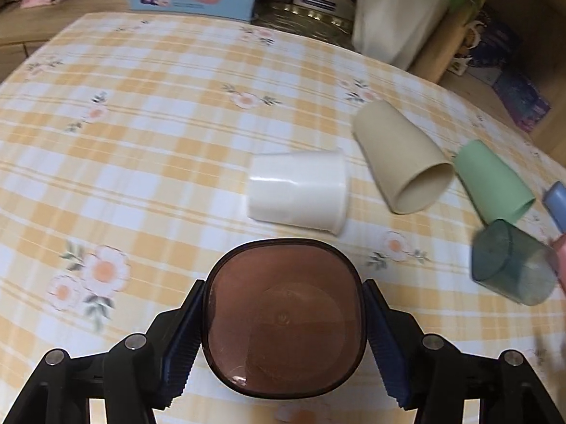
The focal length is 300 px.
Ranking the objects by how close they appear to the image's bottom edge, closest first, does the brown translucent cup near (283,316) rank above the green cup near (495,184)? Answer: yes
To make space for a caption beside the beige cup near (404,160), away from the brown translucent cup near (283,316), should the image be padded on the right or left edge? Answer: right
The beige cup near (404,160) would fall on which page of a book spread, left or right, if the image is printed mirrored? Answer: left
